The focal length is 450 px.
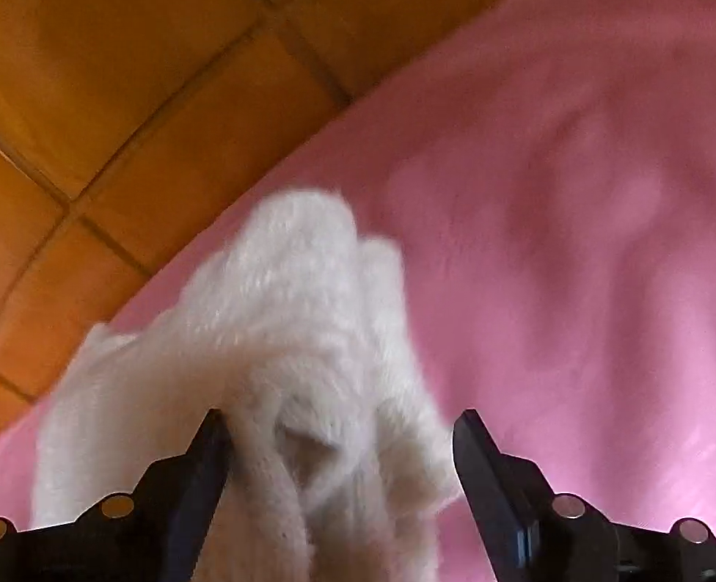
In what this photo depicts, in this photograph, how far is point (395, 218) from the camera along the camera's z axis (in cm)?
27.9

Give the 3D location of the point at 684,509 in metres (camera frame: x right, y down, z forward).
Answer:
(0.107, 0.070, 0.105)

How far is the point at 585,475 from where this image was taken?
130mm

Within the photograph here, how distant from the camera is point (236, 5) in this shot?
473 millimetres

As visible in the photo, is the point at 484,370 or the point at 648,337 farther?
the point at 484,370

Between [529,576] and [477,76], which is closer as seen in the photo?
[529,576]

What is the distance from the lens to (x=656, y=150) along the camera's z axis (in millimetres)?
184

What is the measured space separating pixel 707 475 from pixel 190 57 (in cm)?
61.9

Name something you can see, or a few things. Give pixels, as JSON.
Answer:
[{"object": "knit", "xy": [301, 404]}]

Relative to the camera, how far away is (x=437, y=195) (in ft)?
0.885

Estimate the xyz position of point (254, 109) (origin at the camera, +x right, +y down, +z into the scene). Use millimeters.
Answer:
(-135, -241, 556)

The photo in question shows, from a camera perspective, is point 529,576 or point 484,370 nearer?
point 529,576

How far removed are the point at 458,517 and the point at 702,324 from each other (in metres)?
0.114

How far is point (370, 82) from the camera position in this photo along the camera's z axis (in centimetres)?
58.1

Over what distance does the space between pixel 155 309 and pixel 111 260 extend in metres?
0.164

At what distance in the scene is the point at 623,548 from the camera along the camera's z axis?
2.55 inches

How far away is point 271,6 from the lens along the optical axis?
488 millimetres

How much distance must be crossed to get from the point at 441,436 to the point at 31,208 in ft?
2.078
